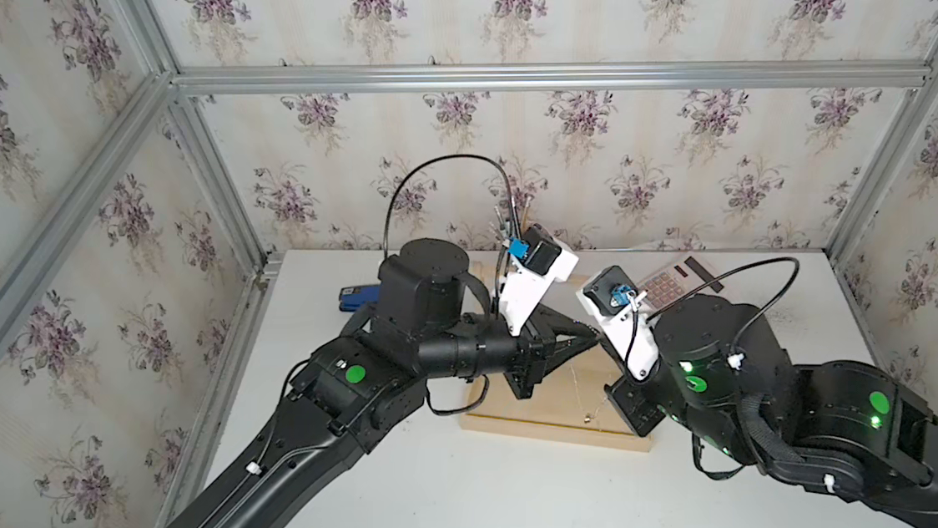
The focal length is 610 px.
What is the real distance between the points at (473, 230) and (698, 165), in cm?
45.1
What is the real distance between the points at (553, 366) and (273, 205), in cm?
81.8
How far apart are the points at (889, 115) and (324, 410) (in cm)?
104.2
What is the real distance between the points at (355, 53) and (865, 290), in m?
1.03
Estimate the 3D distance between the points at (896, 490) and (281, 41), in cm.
97.6
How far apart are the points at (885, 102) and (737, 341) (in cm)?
88.8
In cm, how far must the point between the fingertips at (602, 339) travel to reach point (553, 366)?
5.8
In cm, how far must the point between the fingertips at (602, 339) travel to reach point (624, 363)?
8.5
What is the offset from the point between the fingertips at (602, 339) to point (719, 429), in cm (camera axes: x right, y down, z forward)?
6.2, 5.6, -17.4
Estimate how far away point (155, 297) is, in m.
0.95
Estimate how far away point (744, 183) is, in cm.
116.8
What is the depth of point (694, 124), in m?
1.07
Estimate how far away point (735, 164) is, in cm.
113.4
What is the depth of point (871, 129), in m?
1.06
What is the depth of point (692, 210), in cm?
121.0
